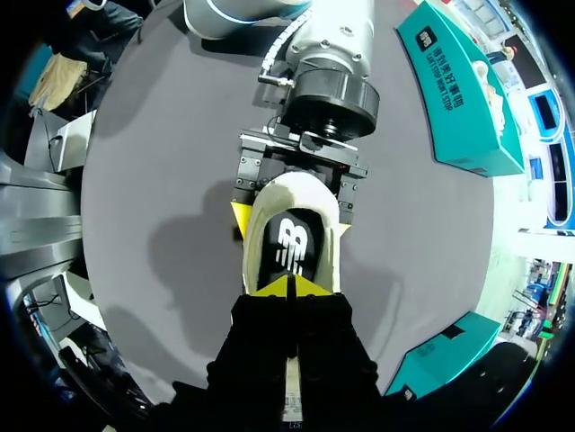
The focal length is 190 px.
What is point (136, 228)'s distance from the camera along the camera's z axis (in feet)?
0.628

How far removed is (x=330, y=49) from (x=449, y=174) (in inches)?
12.42

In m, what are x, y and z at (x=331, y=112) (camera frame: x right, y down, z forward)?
(0.026, -0.062, 0.112)

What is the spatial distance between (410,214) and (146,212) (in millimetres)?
375

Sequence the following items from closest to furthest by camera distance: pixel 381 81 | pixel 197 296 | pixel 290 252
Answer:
pixel 290 252
pixel 197 296
pixel 381 81

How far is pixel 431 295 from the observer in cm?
26.7

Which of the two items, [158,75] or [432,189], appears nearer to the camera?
[158,75]

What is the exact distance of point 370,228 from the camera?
0.793ft

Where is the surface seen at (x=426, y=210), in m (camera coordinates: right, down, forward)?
(0.224, 0.005, 0.259)

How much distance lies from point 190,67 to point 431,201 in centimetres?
44.5

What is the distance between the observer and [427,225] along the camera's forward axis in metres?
0.260

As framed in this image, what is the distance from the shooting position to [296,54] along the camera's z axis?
152 mm

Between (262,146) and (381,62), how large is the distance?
0.300m

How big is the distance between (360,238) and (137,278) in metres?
0.321

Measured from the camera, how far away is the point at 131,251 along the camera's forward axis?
0.621 ft

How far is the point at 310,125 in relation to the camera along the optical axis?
5.88 inches

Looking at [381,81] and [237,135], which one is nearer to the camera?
[237,135]

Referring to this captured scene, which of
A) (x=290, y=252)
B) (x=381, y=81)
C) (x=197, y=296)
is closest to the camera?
(x=290, y=252)

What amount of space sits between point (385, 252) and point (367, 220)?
2.30 inches

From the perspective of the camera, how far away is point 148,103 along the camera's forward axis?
0.191m

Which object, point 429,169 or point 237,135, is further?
point 429,169

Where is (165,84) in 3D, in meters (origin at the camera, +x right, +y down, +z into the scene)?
(-0.188, -0.184, 0.194)

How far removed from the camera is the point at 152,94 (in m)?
0.191
